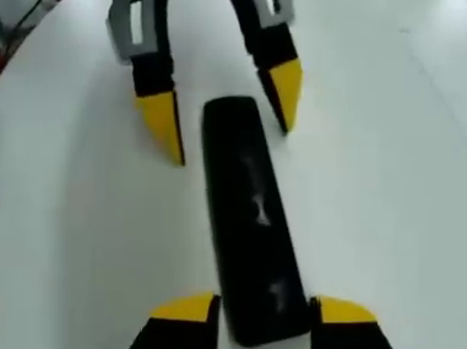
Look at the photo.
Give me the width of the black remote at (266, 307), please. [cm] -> ~3.9 cm.
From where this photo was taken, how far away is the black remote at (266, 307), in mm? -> ~108 mm.
